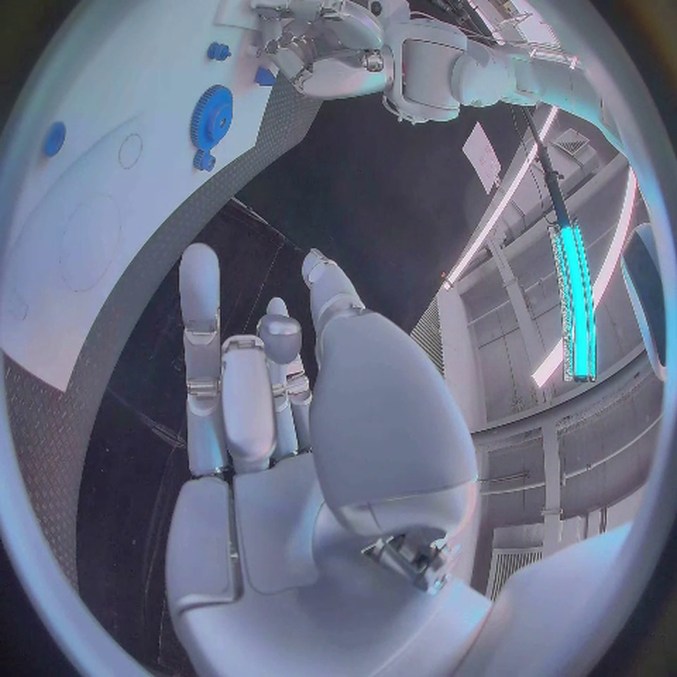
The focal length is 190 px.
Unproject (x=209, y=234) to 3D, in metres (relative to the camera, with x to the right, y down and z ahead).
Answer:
(-0.512, -0.344, 0.649)

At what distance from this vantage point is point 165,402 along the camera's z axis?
1.630 feet

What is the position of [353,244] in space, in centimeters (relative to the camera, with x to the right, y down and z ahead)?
(10.8, -39.0, 94.3)

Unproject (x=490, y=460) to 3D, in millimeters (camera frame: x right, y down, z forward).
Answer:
(1929, 1204, 1666)

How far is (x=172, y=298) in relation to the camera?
565mm

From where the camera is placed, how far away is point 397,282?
1067 millimetres

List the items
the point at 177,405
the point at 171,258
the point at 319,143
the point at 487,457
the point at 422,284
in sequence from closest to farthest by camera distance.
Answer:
1. the point at 171,258
2. the point at 177,405
3. the point at 319,143
4. the point at 422,284
5. the point at 487,457

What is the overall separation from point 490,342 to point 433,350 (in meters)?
1.66

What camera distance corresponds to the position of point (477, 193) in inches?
31.83

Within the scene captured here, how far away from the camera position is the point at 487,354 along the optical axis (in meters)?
2.31

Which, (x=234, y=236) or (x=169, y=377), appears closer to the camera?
(x=169, y=377)

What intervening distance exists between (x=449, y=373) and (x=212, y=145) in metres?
2.06

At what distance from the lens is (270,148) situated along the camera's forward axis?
33.9 cm

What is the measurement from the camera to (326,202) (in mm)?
833

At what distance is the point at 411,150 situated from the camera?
722 millimetres

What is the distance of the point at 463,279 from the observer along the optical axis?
271.9 centimetres

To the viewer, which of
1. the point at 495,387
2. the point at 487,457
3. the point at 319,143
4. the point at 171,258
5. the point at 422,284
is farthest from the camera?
the point at 495,387

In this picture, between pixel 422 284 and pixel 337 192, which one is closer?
pixel 337 192

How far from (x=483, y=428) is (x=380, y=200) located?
1.98 m

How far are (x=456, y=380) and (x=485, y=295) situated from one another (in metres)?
1.63

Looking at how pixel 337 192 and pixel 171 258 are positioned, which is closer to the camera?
pixel 171 258

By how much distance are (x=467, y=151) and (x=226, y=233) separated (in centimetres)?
128.7

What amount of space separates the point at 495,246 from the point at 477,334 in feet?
3.85
